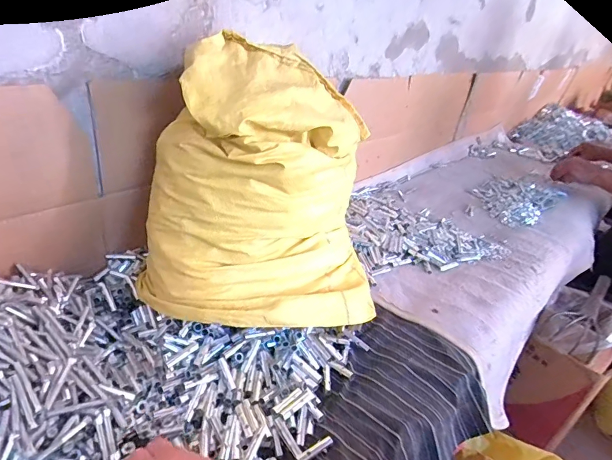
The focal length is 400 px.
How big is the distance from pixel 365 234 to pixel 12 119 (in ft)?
1.975

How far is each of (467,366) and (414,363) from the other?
83 mm

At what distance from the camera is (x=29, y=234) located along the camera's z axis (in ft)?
1.703

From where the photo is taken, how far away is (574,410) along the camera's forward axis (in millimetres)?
942

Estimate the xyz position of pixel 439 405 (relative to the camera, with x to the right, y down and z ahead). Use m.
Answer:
(0.169, 0.223, 0.503)

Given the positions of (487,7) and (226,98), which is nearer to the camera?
(226,98)

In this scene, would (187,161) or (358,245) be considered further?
(358,245)

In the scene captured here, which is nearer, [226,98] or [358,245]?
[226,98]

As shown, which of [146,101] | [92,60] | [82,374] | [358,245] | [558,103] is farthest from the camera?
[558,103]

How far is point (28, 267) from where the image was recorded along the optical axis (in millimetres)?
530

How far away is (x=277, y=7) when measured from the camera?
64.8cm

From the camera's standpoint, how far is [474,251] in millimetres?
863

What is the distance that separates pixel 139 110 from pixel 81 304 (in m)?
0.279

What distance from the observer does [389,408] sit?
0.484 m

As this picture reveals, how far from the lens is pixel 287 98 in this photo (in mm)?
479

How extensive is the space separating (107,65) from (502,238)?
0.893 metres

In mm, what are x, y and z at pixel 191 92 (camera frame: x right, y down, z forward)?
(-128, -154, 442)

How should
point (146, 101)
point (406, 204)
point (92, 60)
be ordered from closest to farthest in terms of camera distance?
point (92, 60) < point (146, 101) < point (406, 204)

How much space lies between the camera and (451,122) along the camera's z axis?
130.3 cm

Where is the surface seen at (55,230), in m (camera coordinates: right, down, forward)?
(-0.344, 0.001, 0.543)

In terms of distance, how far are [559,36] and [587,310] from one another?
1.420 meters

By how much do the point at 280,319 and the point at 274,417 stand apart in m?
0.121

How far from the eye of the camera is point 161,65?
0.560 m
